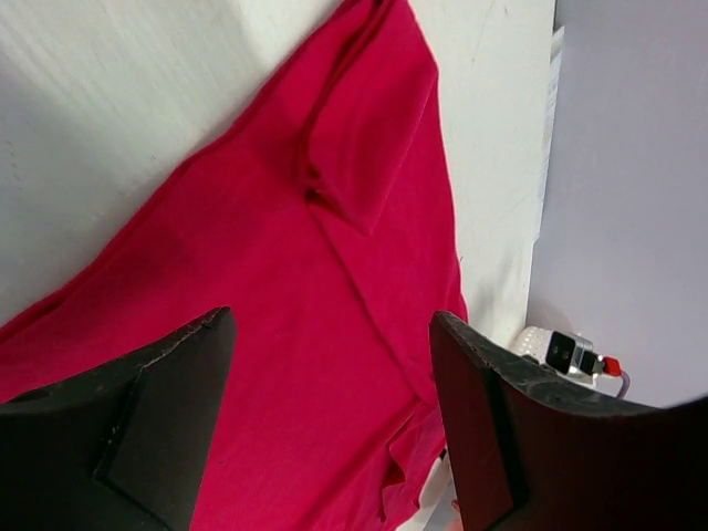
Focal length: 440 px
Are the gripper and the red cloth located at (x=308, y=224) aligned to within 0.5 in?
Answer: no
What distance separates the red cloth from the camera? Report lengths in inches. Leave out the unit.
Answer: 8.2
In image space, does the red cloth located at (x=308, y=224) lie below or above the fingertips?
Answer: above
